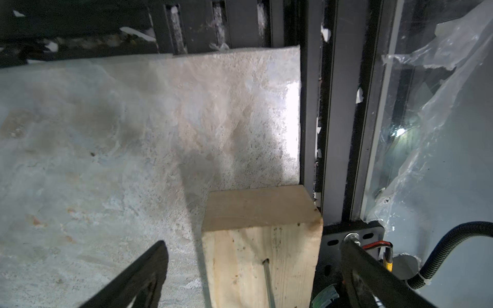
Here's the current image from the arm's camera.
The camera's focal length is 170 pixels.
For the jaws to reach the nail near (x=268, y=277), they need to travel 1.1 centimetres to the right, 4.0 centimetres down and 1.0 centimetres forward.
